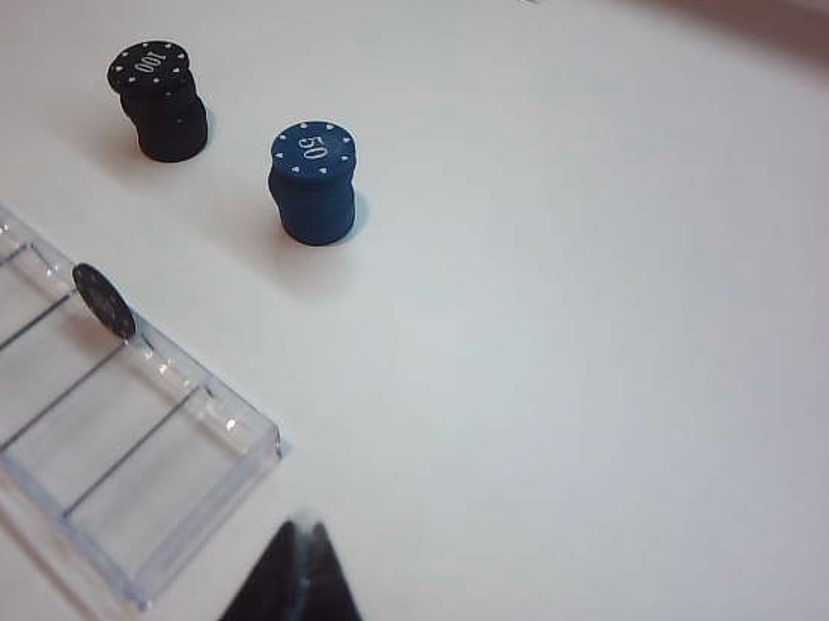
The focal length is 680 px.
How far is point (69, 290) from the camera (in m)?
0.33
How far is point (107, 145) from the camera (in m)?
0.40
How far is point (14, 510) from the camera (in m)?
0.26
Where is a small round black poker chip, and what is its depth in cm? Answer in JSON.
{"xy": [95, 289], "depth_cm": 30.0}
